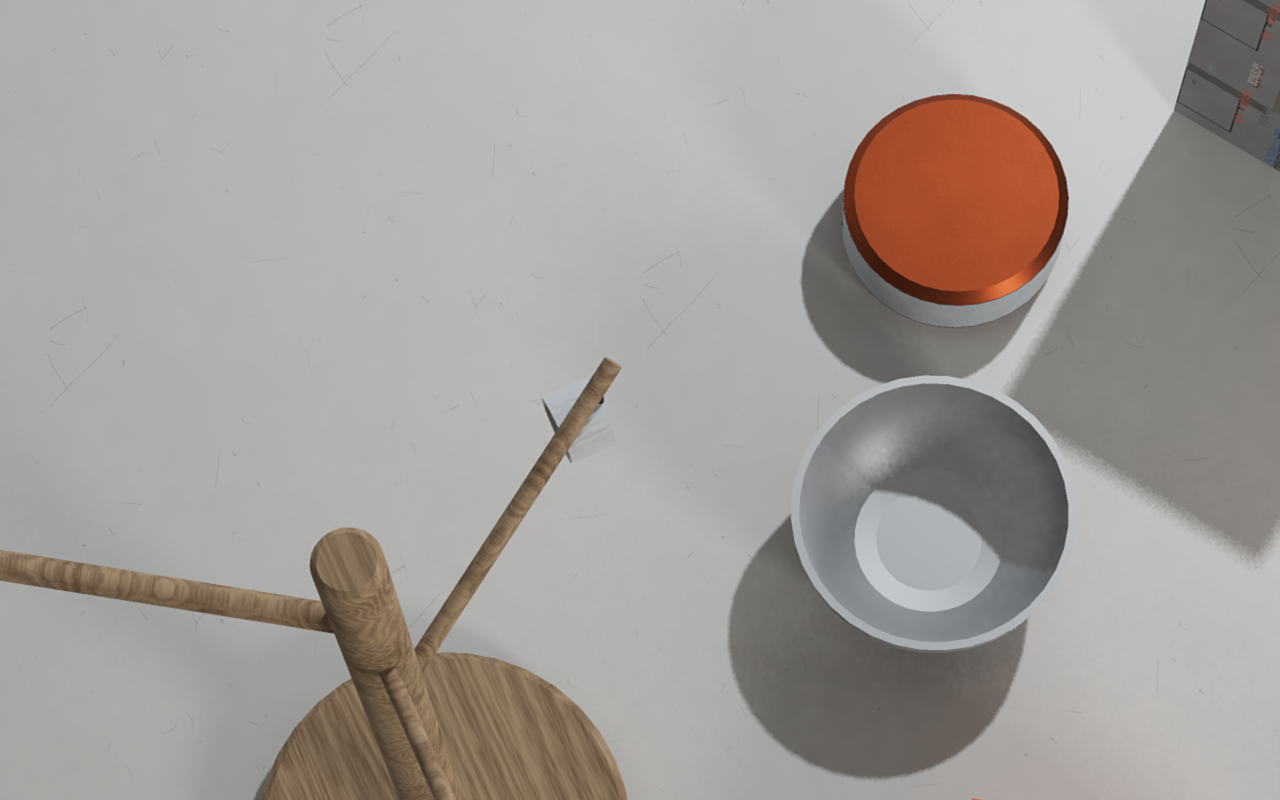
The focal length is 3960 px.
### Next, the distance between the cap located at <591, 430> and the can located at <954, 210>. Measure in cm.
Roughly 30 centimetres.

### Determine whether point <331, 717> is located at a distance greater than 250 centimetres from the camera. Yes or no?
no

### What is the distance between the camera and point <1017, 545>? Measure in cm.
I'd say 148 centimetres.

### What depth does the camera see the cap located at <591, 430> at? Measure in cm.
Its depth is about 124 centimetres.

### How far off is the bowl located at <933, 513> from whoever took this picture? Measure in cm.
I'd say 149 centimetres.

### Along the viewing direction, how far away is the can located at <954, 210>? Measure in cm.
That's 149 centimetres.

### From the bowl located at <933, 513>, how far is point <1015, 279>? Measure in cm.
~9 centimetres

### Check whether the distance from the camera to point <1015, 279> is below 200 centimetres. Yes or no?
yes

